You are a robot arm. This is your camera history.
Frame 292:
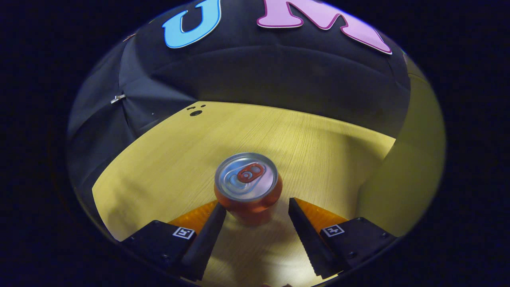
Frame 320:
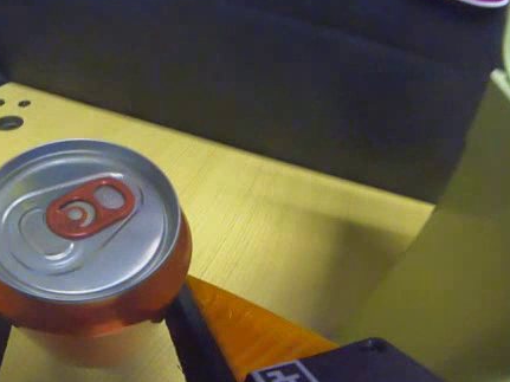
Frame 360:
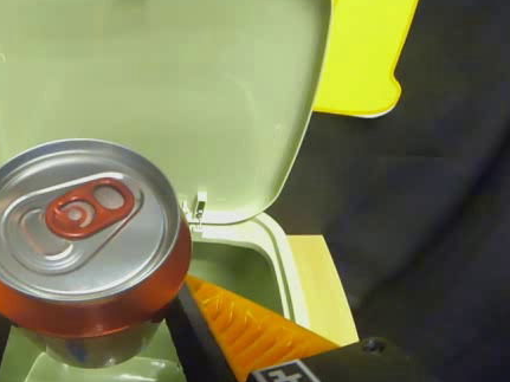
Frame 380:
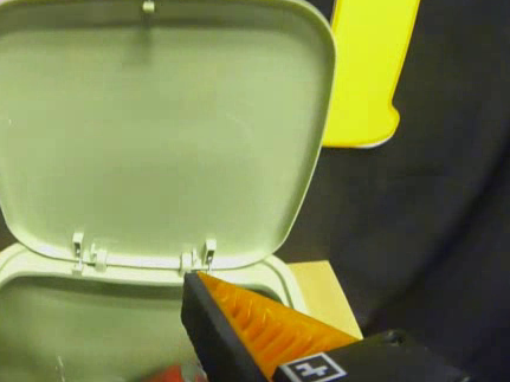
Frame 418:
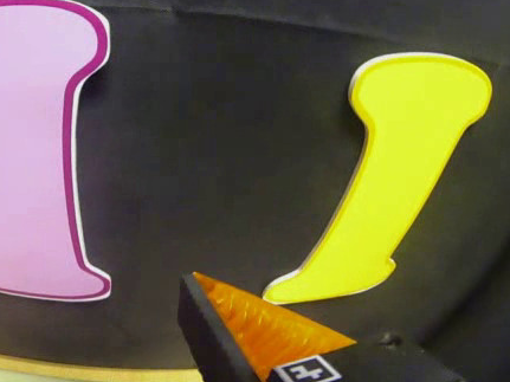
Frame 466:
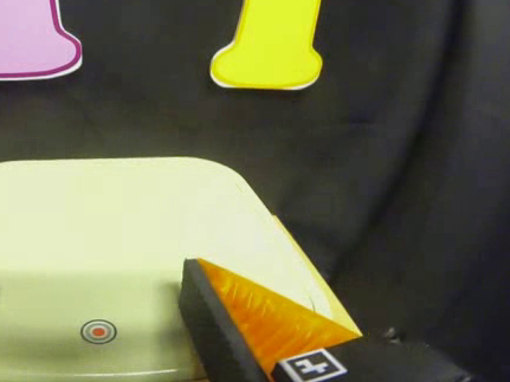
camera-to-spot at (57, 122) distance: 39.9 centimetres
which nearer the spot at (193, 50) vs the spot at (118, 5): the spot at (118, 5)
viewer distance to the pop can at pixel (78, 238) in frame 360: 8.7 centimetres
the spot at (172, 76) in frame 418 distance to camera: 22.4 centimetres
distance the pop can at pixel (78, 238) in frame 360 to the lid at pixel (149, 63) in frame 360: 13.7 centimetres
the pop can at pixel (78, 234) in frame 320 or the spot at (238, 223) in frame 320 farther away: the spot at (238, 223) in frame 320
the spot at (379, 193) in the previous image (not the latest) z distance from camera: 33.1 centimetres
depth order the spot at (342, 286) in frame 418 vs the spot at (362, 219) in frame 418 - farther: the spot at (342, 286) in frame 418
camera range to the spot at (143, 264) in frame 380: 27.9 centimetres
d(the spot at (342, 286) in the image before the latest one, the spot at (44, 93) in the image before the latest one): 37.3 centimetres
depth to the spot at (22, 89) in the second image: 64.4 centimetres
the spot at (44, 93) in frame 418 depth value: 20.3 centimetres
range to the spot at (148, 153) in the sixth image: 48.1 centimetres
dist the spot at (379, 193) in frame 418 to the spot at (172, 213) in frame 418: 18.1 centimetres
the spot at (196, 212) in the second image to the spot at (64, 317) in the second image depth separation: 41.5 centimetres
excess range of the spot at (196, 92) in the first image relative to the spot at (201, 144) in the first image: 10.1 centimetres
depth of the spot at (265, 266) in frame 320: 45.9 centimetres
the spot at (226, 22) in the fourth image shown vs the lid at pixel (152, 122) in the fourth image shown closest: the spot at (226, 22) in the fourth image shown
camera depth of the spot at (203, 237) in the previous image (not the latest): 31.3 centimetres
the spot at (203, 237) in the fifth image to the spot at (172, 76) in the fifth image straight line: 15.3 centimetres
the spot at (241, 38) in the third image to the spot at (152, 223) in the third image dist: 13.2 centimetres
